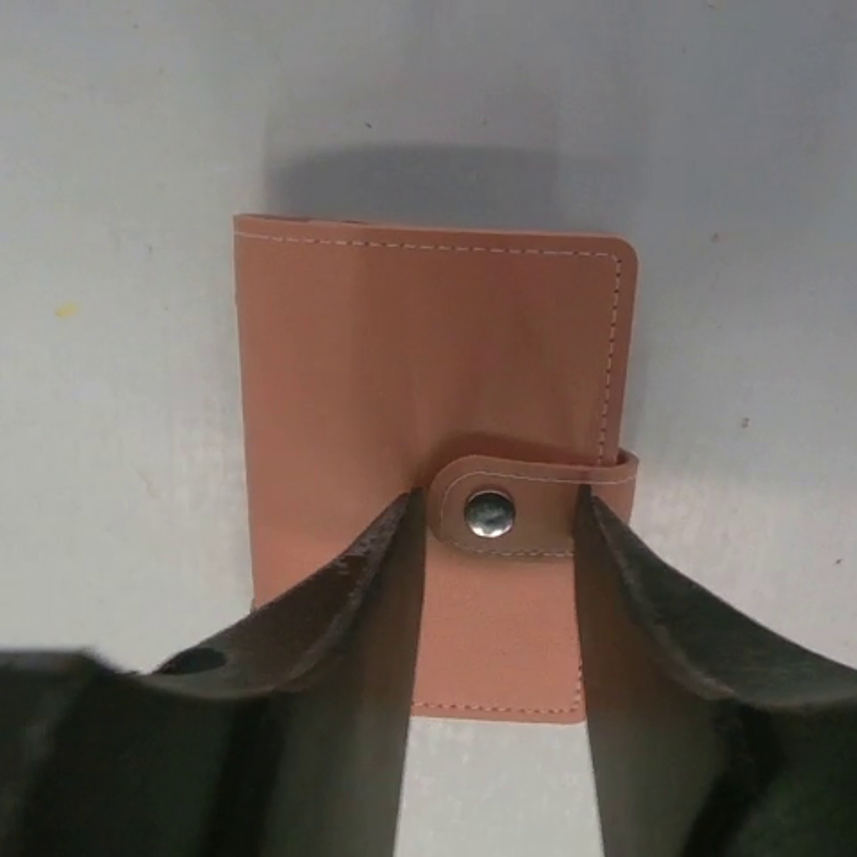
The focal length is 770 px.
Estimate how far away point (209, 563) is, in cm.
18.7
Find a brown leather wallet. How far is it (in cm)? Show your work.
Location: (440, 338)
Opposite edges: (249, 461), (633, 480)
Span in pixels = √((633 − 249)² + (480 − 461)²) = 384 px
Actual span ≈ 7.6 cm
Depth = focal length × actual span / span in pixels = 770 × 7.6 / 384 = 15.2 cm
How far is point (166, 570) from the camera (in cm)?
18.8
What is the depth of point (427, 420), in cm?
14.7
